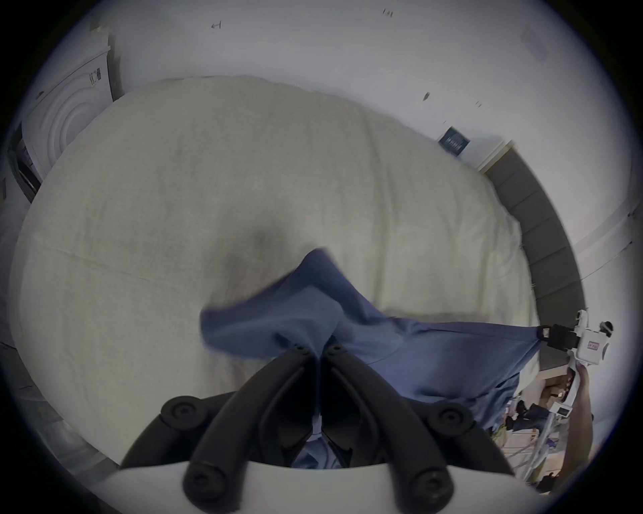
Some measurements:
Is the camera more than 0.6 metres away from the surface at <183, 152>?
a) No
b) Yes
a) No
